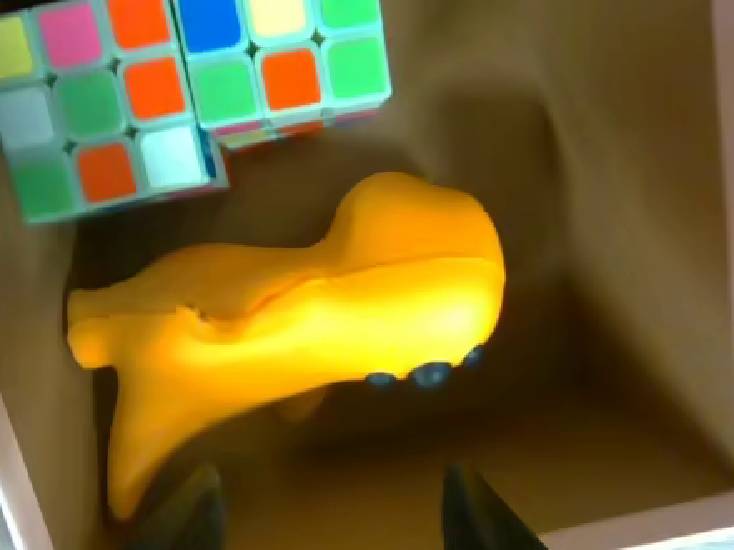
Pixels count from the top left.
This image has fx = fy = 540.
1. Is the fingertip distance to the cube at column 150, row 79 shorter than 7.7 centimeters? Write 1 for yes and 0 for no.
0
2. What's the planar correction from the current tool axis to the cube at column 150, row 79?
4.8 centimeters left and 6.4 centimeters up
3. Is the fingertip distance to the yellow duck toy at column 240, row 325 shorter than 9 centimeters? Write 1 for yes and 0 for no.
1
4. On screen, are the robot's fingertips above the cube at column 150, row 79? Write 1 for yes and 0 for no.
0
